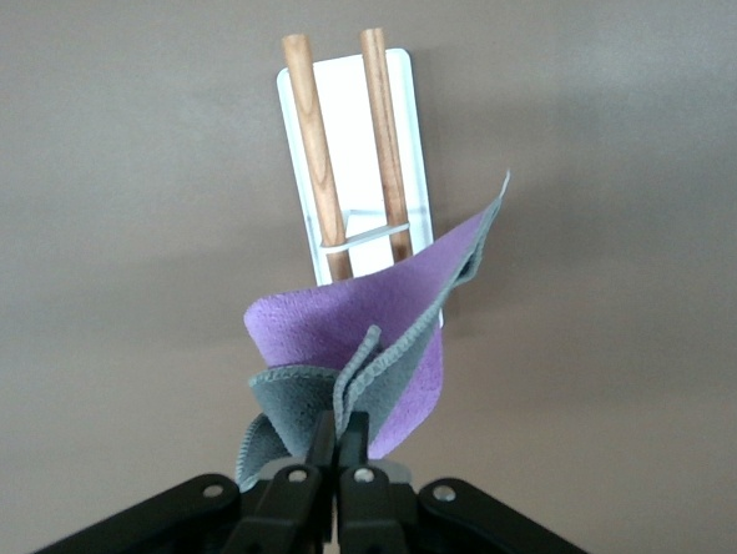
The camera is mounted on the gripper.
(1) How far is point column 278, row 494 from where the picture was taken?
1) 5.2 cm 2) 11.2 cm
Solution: 2) 11.2 cm
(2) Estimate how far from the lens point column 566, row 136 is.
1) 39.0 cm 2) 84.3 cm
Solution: 1) 39.0 cm
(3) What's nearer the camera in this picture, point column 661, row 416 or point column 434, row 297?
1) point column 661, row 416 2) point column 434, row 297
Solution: 2) point column 434, row 297
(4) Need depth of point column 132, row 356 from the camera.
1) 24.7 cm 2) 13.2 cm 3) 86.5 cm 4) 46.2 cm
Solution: 4) 46.2 cm
